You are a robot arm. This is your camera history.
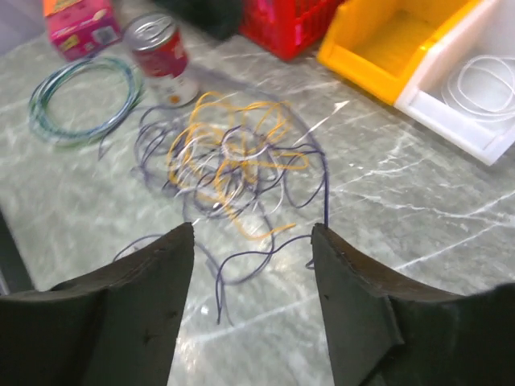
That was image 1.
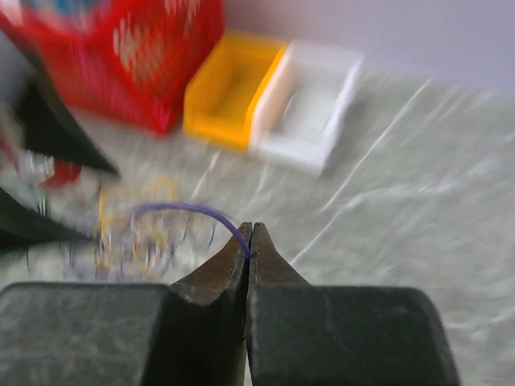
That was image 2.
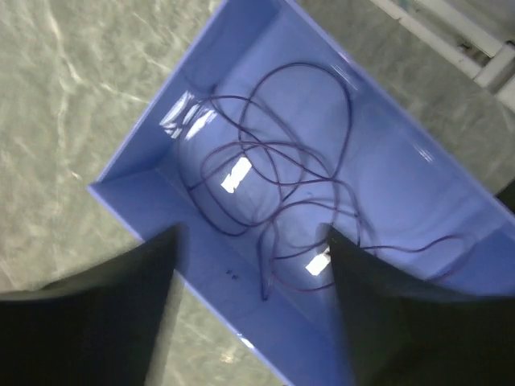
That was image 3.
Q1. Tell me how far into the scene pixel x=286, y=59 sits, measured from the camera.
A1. 22.7 centimeters.

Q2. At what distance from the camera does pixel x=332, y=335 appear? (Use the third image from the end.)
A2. 11.1 centimeters.

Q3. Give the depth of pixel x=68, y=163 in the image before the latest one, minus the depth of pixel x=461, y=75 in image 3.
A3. 7.2 centimeters.

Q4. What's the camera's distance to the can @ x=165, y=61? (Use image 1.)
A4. 37.6 centimeters.

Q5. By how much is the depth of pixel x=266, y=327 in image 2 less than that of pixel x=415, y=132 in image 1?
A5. 34.7 centimeters.

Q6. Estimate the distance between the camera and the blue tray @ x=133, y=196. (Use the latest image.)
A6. 22.6 centimeters.

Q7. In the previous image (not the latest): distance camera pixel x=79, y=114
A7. 59.4 centimeters.

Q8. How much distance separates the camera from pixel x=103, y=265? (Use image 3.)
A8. 9.3 centimeters.

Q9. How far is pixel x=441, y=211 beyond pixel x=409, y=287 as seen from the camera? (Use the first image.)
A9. 25.6 centimeters.

